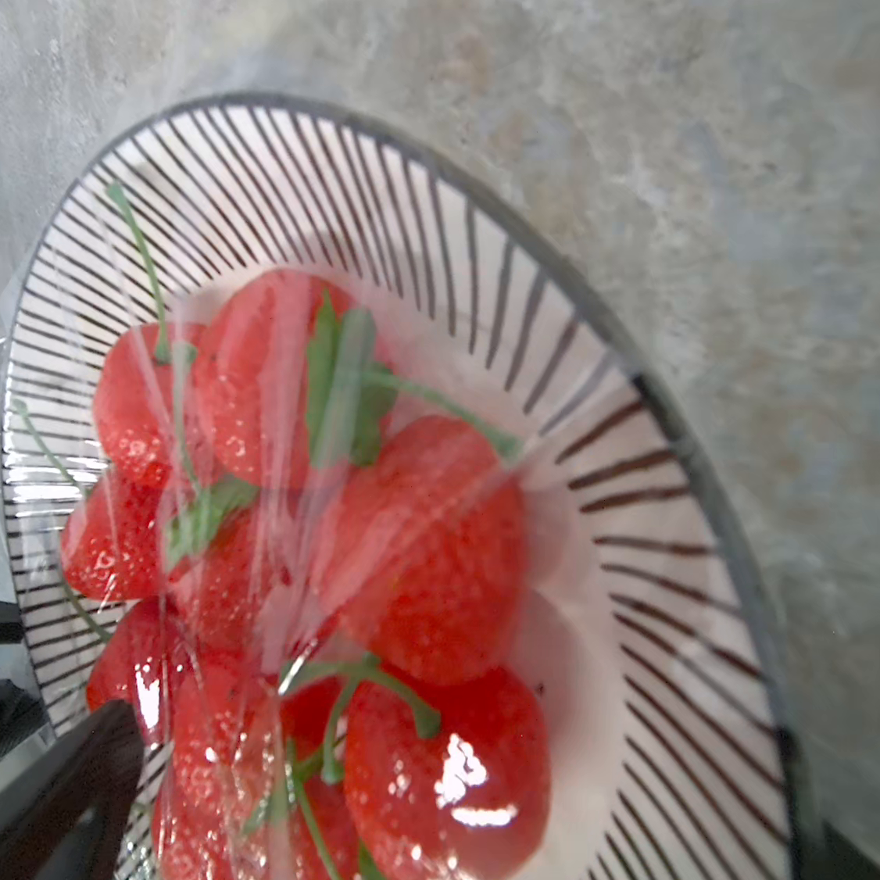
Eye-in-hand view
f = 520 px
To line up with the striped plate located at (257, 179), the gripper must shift left.
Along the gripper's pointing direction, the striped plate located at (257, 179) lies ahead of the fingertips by 6.1 centimetres.
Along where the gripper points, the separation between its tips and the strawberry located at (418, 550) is 0.7 centimetres.
